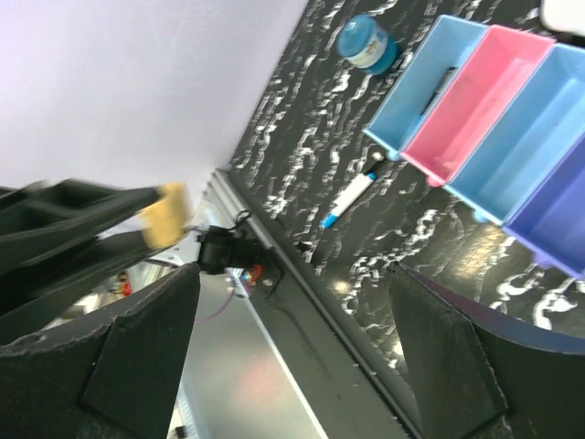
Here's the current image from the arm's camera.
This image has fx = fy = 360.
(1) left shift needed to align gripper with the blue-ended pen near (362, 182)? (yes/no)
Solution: No
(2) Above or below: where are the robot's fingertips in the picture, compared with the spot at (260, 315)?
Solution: In the picture, the robot's fingertips are above the spot at (260, 315).
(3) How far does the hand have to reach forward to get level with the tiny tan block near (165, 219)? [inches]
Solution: Looks like 1.1 in.
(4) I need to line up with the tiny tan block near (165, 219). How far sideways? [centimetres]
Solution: 5.9 cm to the left, approximately.
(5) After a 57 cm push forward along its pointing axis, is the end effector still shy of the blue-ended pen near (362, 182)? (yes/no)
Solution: No
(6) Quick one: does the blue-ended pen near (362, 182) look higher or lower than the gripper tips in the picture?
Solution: In the picture, the blue-ended pen near (362, 182) appears higher than the gripper tips.
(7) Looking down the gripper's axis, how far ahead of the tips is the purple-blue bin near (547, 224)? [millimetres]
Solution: Close to 160 mm.
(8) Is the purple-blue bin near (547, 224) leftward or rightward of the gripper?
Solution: Going by the photo, right.
